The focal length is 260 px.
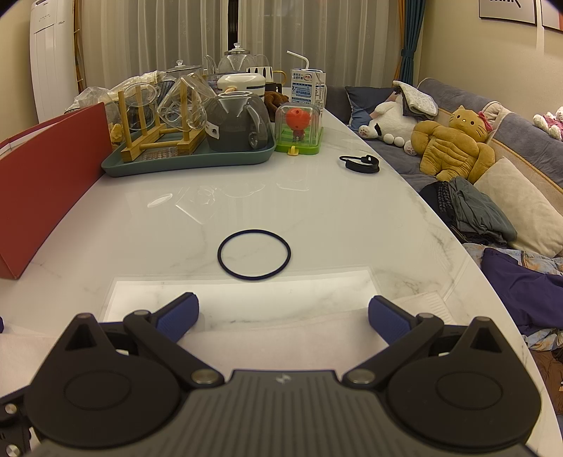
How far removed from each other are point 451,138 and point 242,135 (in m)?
1.118

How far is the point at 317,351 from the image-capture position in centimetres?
13.5

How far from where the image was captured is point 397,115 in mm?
1256

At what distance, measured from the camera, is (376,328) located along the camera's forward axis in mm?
120

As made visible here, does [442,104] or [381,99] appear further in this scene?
[381,99]

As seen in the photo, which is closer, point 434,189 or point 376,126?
point 434,189

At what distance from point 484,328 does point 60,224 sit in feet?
1.187

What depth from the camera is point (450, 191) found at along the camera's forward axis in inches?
31.68

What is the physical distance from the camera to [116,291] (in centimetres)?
16.1

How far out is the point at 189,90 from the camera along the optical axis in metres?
0.301

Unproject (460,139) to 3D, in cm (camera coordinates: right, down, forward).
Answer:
(81.4, -47.6, 93.4)

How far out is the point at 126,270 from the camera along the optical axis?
17.7 cm

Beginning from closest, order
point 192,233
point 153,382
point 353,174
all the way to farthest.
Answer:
1. point 153,382
2. point 192,233
3. point 353,174

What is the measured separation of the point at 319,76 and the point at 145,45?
1.909 m

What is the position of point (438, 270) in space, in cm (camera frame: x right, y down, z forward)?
(12.4, 2.1, 18.3)

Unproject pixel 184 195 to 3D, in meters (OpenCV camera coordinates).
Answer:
(-0.103, -0.051, 0.262)

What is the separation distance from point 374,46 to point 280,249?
6.189ft

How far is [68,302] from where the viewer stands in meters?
0.148

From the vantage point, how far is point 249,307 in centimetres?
15.8

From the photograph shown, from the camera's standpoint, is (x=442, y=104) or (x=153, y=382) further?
(x=442, y=104)

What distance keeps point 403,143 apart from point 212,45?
4.960 ft

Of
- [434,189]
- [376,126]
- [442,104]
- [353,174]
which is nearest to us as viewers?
[353,174]

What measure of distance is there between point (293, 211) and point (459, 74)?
4.864 feet
